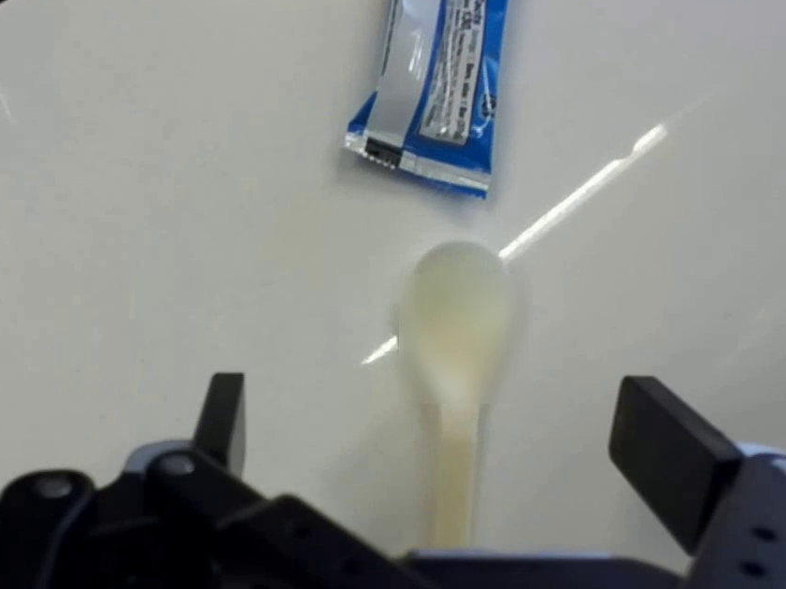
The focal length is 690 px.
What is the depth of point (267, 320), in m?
0.220
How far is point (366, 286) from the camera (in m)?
0.227
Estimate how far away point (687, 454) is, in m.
0.129
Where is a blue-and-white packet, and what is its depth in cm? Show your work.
Location: (442, 93)
Edges: (376, 82), (497, 95)
Size in the image = sqrt((497 - 376)**2 + (95 - 82)**2) = 122 px
True size ~ 4.2 cm
Distance = focal length * true size / size in the image = 690 * 4.2 / 122 = 23.8 cm
